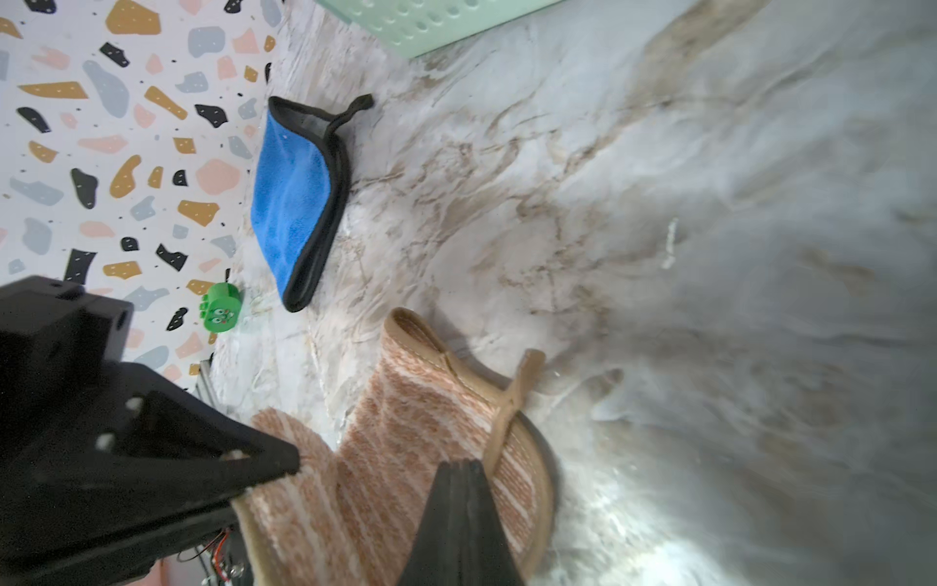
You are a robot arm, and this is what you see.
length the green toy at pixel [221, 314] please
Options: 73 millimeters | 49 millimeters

73 millimeters

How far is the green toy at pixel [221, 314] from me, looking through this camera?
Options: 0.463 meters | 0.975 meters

0.463 meters

